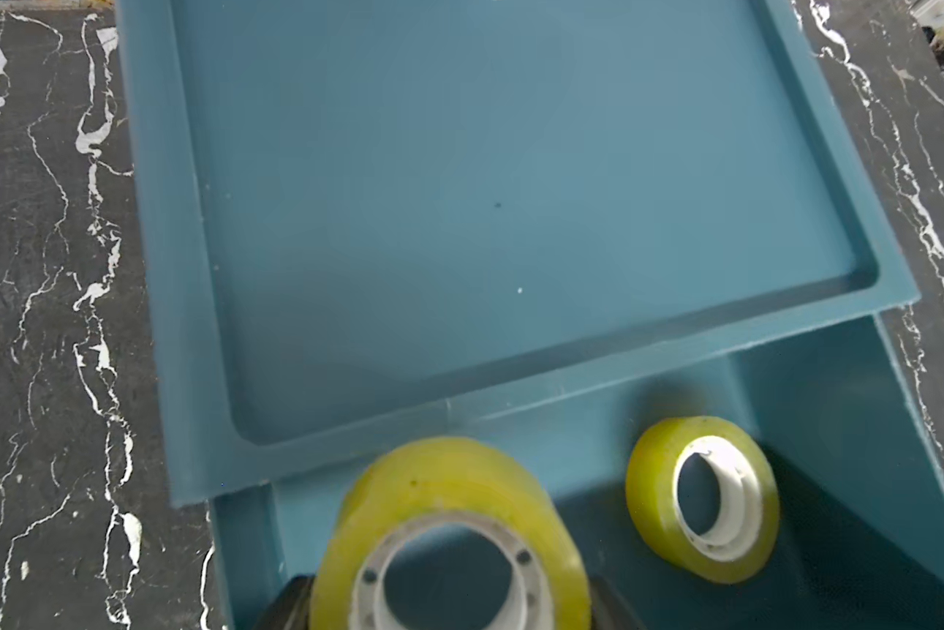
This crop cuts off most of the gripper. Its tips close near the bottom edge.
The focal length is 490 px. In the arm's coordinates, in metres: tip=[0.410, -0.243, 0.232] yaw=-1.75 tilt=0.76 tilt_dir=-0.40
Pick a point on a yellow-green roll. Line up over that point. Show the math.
Yellow-green roll: pixel (447, 471)
Going straight down, the gripper lands at: (381, 511)
Gap right in the picture ≈ -0.003 m
Gap up in the picture ≈ 0.024 m
Picture right, in the arm's axes = (cos(yaw), sin(yaw)) = (cos(-1.75), sin(-1.75)) = (-0.178, -0.984)
Picture up, in the arm's axes = (-sin(yaw), cos(yaw)) = (0.984, -0.178)
Move = gap right × picture right + gap up × picture up = -0.003 × (-0.178, -0.984) + 0.024 × (0.984, -0.178) = (0.024, -0.001) m
Target = tip + move = (0.410, -0.243) + (0.024, -0.001) = (0.434, -0.244) m
Distance to move = √(0.024² + (-0.001)²) = 0.024 m
Already lined up (within 0.02 m)? 0.024 ≥ 0.02, so no
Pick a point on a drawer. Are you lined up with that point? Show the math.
Drawer: pixel (905, 471)
Going straight down, the gripper lands at: (381, 511)
Gap right in the picture ≈ 0.136 m
Gap up in the picture ≈ 0.022 m
Picture right, in the arm's axes = (cos(yaw), sin(yaw)) = (cos(-1.75), sin(-1.75)) = (-0.178, -0.984)
Picture up, in the arm's axes = (-sin(yaw), cos(yaw)) = (0.984, -0.178)
Move = gap right × picture right + gap up × picture up = 0.136 × (-0.178, -0.984) + 0.022 × (0.984, -0.178) = (-0.003, -0.138) m
Target = tip + move = (0.410, -0.243) + (-0.003, -0.138) = (0.407, -0.381) m
Distance to move = √((-0.003)² + (-0.138)²) = 0.138 m
Lined up (within 0.02 m)? 0.138 ≥ 0.02, so no
